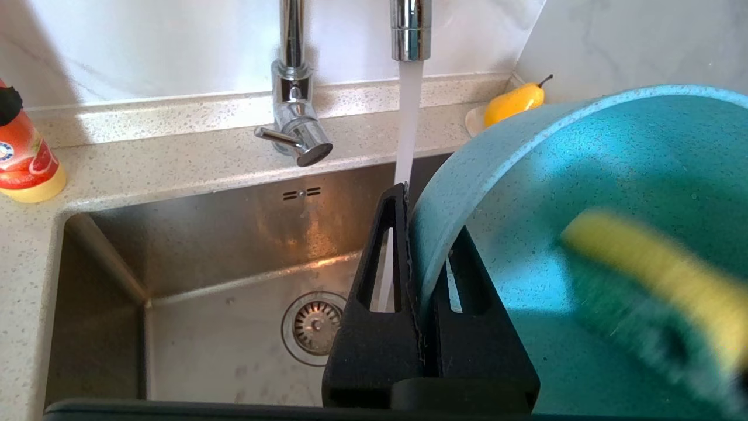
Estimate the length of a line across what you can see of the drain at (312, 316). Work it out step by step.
Actual span: about 10.5 cm
Edges: (298, 360), (321, 291)
Span in pixels = sqrt((321 - 298)^2 + (360 - 291)^2) = 73 px
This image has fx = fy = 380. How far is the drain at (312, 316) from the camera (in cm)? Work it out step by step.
Depth = focal length * actual span / span in pixels = 380 * 10.5 / 73 = 54.7 cm
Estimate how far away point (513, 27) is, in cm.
57.4
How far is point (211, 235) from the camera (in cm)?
49.2
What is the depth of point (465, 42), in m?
0.564
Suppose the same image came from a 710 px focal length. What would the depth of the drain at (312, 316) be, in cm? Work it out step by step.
Depth = focal length * actual span / span in pixels = 710 * 10.5 / 73 = 102.1 cm
